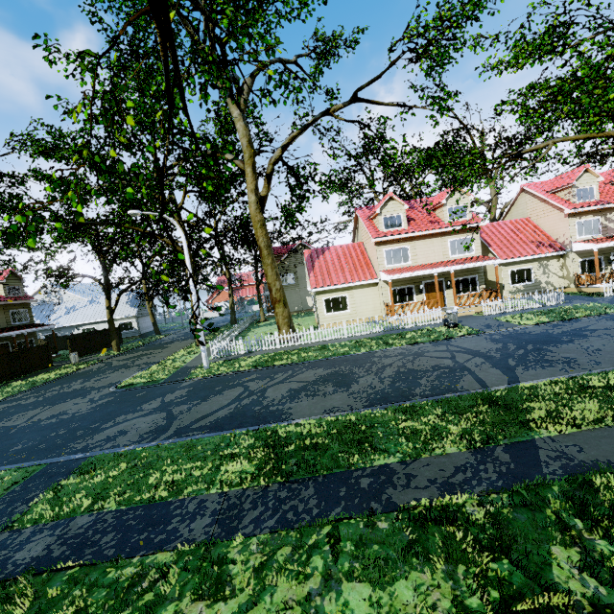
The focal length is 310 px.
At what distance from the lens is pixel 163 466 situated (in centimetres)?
737

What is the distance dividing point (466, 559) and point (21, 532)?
304 inches

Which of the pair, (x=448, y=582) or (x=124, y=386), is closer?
(x=448, y=582)

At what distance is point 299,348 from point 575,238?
2317 cm

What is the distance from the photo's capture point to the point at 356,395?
10281 mm

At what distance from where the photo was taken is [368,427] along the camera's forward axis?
787 centimetres

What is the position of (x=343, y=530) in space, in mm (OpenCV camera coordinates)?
(548, 3306, 4551)

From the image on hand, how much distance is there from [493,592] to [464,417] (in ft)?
13.9

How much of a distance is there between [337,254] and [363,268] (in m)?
2.78

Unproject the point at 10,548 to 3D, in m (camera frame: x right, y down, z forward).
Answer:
(-5.25, 4.26, 5.43)

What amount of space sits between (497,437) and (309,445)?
4084 mm

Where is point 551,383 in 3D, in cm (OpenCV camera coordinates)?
(698, 218, 878)

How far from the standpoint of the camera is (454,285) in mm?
21734

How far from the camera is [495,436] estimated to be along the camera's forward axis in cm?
648

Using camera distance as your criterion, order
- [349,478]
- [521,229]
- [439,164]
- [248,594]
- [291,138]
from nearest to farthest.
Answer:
[248,594] → [349,478] → [439,164] → [291,138] → [521,229]

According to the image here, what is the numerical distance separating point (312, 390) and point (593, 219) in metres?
27.1

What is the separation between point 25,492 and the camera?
729 cm

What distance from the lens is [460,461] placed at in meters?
5.89

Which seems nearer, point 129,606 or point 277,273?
point 129,606

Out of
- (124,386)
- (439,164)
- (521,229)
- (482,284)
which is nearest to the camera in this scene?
(439,164)

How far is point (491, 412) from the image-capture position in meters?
7.58

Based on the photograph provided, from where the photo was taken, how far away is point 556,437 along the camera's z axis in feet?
20.3
